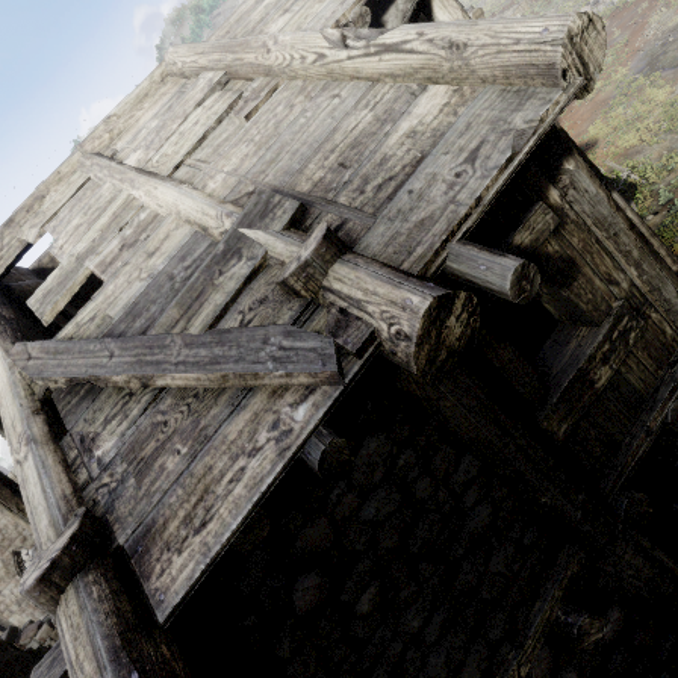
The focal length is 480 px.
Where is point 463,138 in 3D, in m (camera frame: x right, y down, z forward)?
(0.87, -1.44, 3.45)

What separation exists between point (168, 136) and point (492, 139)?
416 centimetres

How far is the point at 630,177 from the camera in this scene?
39.1 feet

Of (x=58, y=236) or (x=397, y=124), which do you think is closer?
(x=397, y=124)

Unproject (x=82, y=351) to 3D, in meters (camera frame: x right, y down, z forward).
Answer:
(-2.25, 0.11, 4.03)

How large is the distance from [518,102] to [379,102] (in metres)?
1.28

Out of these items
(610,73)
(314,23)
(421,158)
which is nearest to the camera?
(421,158)

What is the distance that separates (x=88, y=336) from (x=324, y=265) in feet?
8.49

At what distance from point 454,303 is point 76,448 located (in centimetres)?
299

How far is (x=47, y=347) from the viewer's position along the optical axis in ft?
14.0

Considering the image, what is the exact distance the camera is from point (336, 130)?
4273 mm

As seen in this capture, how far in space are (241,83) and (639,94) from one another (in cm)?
1306

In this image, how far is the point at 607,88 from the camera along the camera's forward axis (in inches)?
605

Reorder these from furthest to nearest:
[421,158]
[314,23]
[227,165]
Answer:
[314,23] → [227,165] → [421,158]

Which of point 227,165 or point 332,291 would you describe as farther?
point 227,165

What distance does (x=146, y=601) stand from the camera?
2.81 m

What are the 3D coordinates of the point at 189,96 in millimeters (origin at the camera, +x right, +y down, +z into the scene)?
(-1988, -3229, 5991)

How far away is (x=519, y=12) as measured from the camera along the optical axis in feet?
19.9

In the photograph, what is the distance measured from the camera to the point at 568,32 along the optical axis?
3.15 metres

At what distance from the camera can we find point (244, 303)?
3.57 m

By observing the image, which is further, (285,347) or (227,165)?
(227,165)

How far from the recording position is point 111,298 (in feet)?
14.9

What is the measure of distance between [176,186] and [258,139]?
3.31ft
